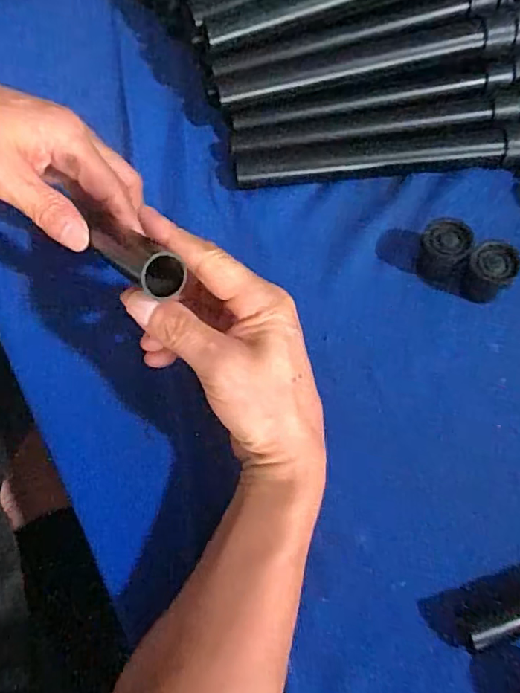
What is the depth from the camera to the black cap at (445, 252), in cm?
38.0
